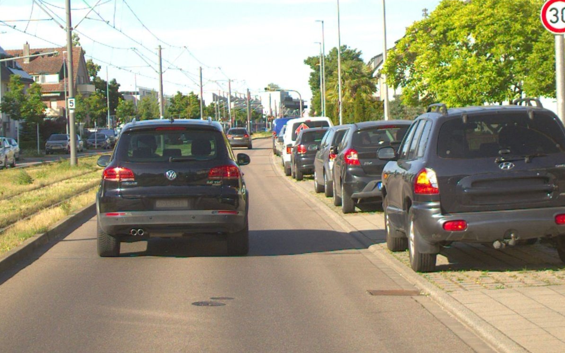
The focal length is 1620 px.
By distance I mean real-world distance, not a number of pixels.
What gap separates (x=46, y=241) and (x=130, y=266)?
276 cm

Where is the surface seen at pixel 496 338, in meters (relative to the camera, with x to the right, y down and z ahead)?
(1.58, 1.19, 12.07)

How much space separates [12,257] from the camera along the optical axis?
1910 cm

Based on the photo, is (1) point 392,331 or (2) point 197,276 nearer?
(1) point 392,331

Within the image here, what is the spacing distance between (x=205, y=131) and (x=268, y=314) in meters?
5.41

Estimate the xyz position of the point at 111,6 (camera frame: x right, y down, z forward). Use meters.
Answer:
(-6.46, -6.38, 61.14)

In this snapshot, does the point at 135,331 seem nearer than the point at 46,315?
Yes

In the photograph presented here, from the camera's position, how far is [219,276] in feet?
56.9

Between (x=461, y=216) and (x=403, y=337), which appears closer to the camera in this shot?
(x=403, y=337)

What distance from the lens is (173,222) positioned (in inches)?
729

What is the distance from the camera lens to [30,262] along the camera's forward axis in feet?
62.4

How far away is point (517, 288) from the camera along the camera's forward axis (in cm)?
1539

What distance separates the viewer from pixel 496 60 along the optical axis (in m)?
45.3

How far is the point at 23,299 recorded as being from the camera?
1498cm

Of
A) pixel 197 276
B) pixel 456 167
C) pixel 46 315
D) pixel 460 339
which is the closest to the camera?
pixel 460 339

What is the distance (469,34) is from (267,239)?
80.6 feet

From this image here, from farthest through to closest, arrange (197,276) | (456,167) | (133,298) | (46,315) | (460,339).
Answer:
(197,276), (456,167), (133,298), (46,315), (460,339)

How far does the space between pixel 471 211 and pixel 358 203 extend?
11.1 meters

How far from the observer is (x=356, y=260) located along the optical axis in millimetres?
19094

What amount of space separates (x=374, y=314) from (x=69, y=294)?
3221 millimetres

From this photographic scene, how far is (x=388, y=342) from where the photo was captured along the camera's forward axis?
12053mm

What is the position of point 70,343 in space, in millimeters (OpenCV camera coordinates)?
(-1557, 1219, 11909)

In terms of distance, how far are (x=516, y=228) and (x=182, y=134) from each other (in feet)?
15.4
